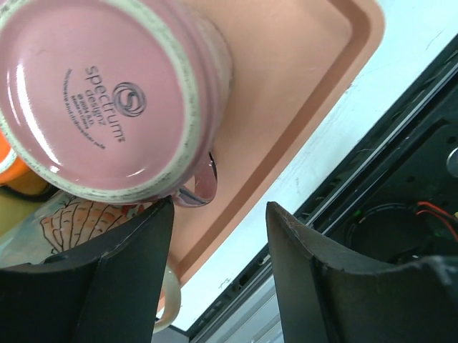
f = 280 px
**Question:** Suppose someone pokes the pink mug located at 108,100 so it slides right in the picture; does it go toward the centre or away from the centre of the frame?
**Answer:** toward the centre

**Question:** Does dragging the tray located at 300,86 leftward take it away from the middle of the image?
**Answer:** no

